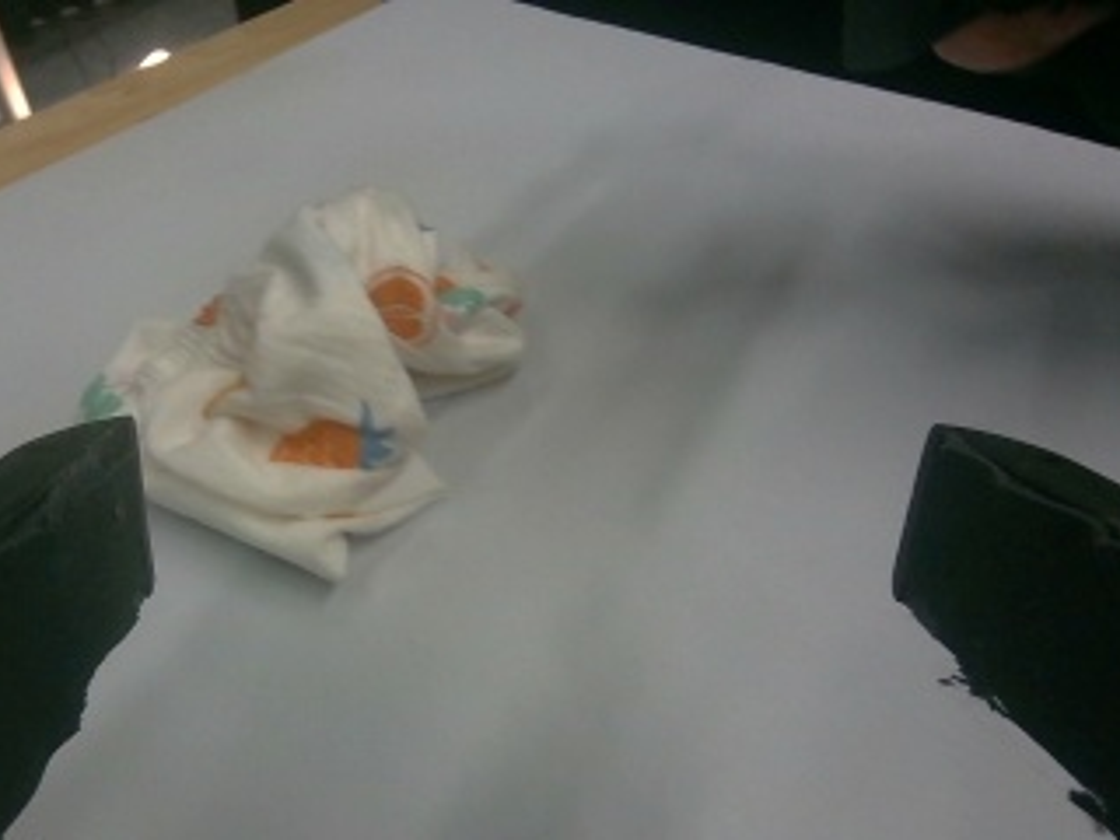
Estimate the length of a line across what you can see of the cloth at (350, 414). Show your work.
Physical size: about 9.1 cm
Endpoints: (237, 278), (423, 502)
Size in the image = sqrt((423 - 237)^2 + (502 - 278)^2) = 291 px
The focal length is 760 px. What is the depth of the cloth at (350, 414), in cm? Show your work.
Depth = focal length * physical size / size in the image = 760 * 9.1 / 291 = 23.8 cm
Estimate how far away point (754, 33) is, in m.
0.515
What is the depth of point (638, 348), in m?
0.296
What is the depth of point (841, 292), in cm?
32.5
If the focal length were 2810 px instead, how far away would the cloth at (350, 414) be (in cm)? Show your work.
Depth = focal length * physical size / size in the image = 2810 * 9.1 / 291 = 87.9 cm
